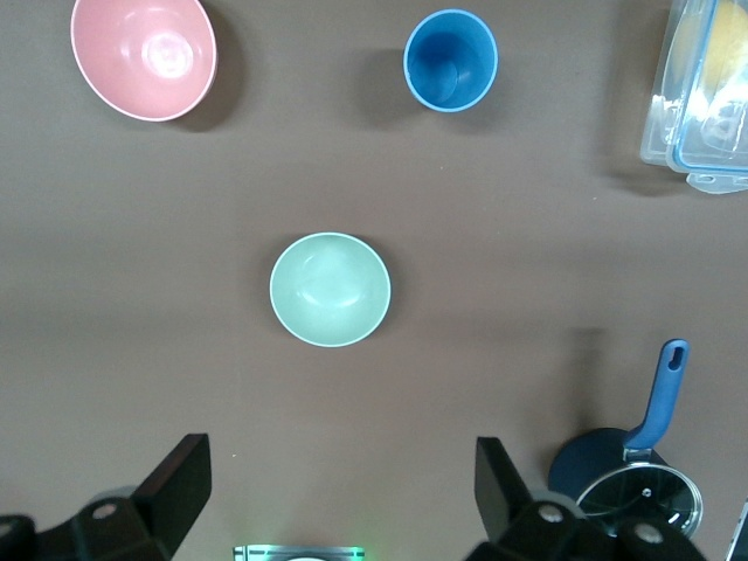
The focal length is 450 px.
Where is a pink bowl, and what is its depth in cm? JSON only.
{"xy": [146, 55], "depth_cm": 46.6}
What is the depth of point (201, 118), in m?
0.500
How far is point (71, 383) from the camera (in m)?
0.590
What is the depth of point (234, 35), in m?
0.476
